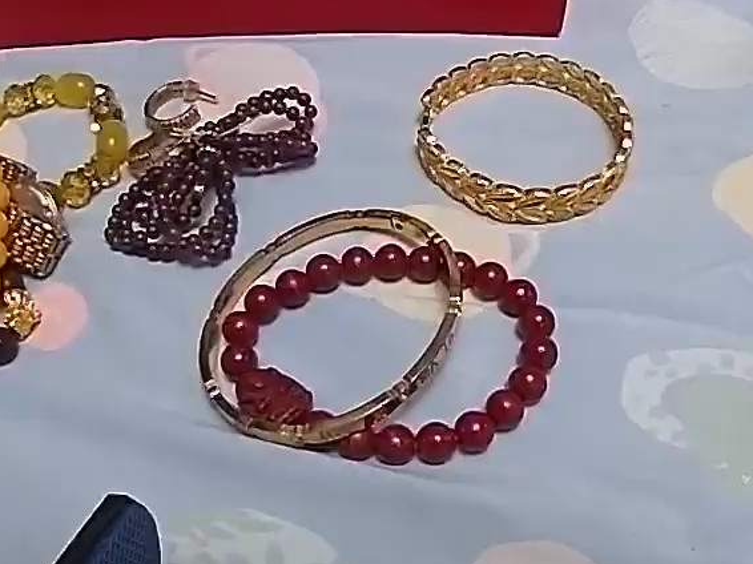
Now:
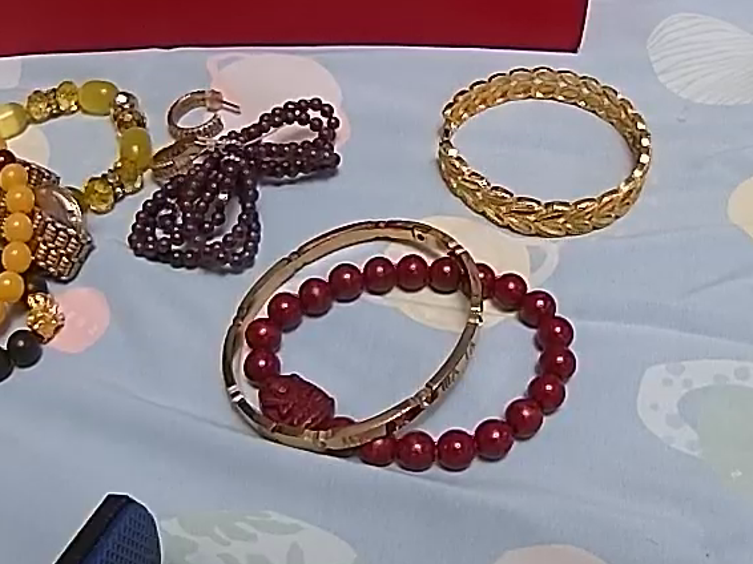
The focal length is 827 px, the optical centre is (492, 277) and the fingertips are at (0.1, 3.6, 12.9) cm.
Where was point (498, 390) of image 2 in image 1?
[478, 381]
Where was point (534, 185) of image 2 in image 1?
[514, 171]
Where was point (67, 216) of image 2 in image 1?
[42, 211]
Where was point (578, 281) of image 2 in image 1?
[559, 269]
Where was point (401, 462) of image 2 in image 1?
[380, 456]
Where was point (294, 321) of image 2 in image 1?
[272, 313]
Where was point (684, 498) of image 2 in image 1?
[669, 490]
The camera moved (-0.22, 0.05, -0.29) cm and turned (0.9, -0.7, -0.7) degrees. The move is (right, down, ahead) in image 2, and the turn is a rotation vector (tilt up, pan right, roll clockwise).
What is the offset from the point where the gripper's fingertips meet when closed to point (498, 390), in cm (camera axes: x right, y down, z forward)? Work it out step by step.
In image 1: (478, 381)
Lens distortion: small
Corrected for the turn = (478, 381) rotated by (-0.9, 0.7, 0.7) degrees = (487, 394)
Parallax in x = 487 - 498 = -11 px
Pixels from centre = 487 - 492 = -5 px
Depth = (focal length * move right - pixels from centre * move ahead) / parallax = (827 * (-0.22) - (-5) * (-0.29)) / (-11) = (-181.94 - 1.45) / (-11) = -183.39 / (-11) = 16.7 cm
Right of the camera = (x - centre x) * depth / focal length = (498 - 492) * 16.7 / 827 = 0.1 cm
Down from the camera = (y - centre y) * depth / focal length = (390 - 277) * 16.7 / 827 = 2.3 cm
Offset = (right, down, depth) - fingertips = (0.1, 2.3, 16.7) - (0.1, 3.6, 12.9) = (0.0, -1.3, 3.8) cm
Is that point where the fingertips would close? no
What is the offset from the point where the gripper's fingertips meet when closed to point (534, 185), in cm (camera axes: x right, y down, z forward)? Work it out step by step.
In image 1: (514, 171)
Lens distortion: small
Corrected for the turn = (514, 171) rotated by (-0.9, 0.7, 0.7) degrees = (525, 184)
Parallax in x = 525 - 534 = -9 px, too small to triangulate
Depth ≈ 20.9 cm
Right of the camera = (x - centre x) * depth / focal length = (534 - 492) * 20.9 / 827 = 1.1 cm
Down from the camera = (y - centre y) * depth / focal length = (185 - 277) * 20.9 / 827 = -2.3 cm
Offset = (right, down, depth) - fingertips = (1.1, -2.3, 20.9) - (0.1, 3.6, 12.9) = (1.0, -5.9, 8.0) cm
Is that point where the fingertips would close? no
